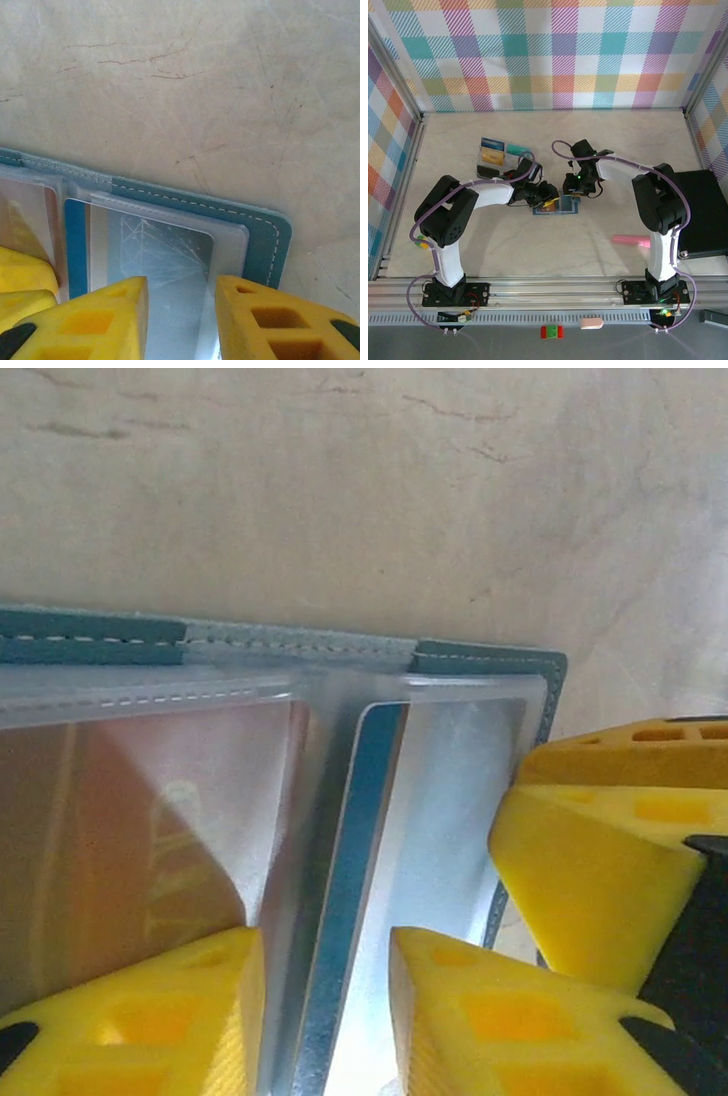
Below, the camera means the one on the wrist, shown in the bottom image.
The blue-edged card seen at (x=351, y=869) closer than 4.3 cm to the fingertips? yes
